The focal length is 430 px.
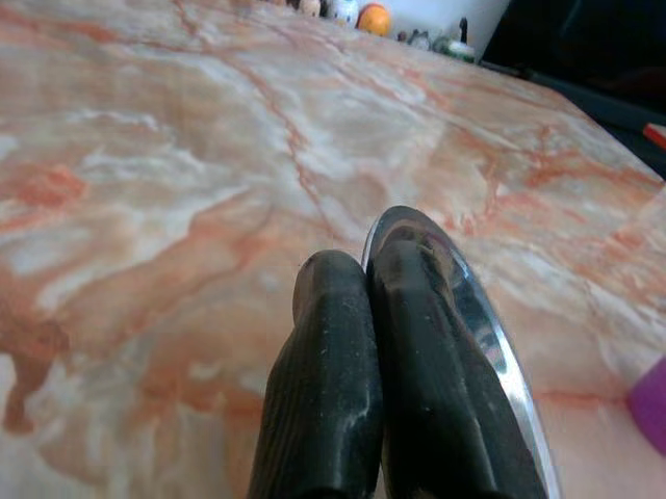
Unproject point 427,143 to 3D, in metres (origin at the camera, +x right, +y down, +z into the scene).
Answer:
(0.102, -0.119, 0.463)

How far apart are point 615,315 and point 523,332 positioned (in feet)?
0.321

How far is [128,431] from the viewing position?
0.544 feet

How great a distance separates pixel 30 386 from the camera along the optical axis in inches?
6.64

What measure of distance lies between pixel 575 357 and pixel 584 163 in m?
0.400

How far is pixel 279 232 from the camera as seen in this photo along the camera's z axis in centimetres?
28.0

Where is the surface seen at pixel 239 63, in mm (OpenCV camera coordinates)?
(-110, -219, 488)

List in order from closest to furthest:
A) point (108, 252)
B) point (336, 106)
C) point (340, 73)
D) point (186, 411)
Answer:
point (186, 411), point (108, 252), point (336, 106), point (340, 73)

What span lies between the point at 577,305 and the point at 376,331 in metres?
0.296

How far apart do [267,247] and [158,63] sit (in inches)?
11.26

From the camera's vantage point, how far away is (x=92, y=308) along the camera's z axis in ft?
0.662

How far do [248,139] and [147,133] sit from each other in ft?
0.259

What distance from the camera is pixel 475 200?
15.48 inches

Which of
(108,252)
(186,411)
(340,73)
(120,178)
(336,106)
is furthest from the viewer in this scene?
(340,73)

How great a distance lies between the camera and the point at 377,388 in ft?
0.199

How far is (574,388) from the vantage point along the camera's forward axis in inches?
9.74

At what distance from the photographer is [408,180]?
384 mm

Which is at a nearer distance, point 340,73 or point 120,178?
point 120,178

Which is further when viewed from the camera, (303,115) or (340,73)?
(340,73)

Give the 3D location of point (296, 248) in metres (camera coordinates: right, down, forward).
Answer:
(-0.025, -0.002, 0.272)

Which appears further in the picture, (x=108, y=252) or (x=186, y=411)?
(x=108, y=252)

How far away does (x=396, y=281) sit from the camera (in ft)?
0.255

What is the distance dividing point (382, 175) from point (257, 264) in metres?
0.172
